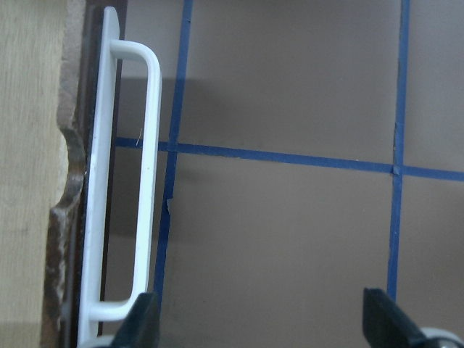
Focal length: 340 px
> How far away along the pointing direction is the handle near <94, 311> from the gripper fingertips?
Roughly 0.032 metres
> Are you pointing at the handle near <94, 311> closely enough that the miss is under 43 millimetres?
No
